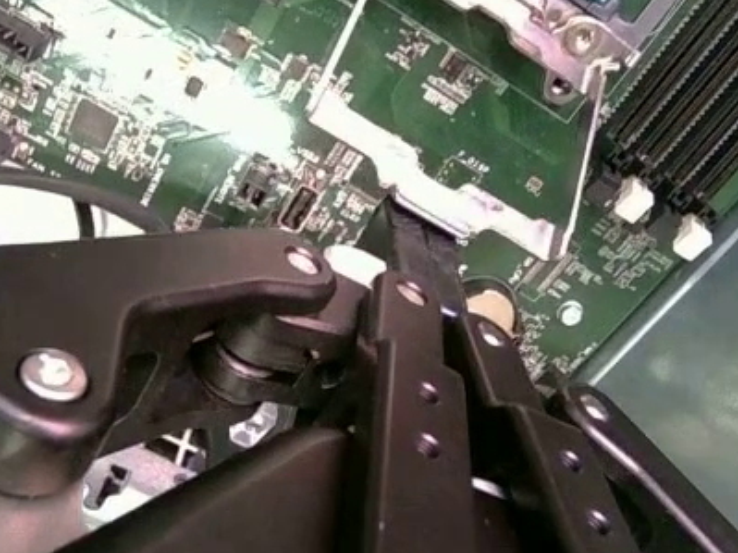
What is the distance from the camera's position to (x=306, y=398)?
115 mm

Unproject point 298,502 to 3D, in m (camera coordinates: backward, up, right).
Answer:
(-0.075, -0.023, -0.007)

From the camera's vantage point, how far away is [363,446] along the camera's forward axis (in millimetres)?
83

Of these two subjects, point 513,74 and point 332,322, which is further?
point 513,74

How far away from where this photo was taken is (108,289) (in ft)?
0.279

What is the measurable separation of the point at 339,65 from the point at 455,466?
13.3 cm

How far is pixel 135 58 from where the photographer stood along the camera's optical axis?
0.189 meters

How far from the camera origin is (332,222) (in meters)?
0.211

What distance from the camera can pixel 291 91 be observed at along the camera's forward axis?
0.193m

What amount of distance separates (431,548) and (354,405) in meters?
0.032

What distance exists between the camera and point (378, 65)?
190 mm

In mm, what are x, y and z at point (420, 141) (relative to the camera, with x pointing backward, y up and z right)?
(-200, 36, 14)

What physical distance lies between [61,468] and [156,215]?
139mm

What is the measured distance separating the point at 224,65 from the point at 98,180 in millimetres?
50

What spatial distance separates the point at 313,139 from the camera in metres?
0.199

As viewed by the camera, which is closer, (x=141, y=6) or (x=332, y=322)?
(x=332, y=322)

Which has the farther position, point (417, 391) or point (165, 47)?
point (165, 47)

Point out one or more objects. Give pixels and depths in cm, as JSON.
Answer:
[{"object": "motherboard socket", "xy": [516, 15], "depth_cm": 17.9}]
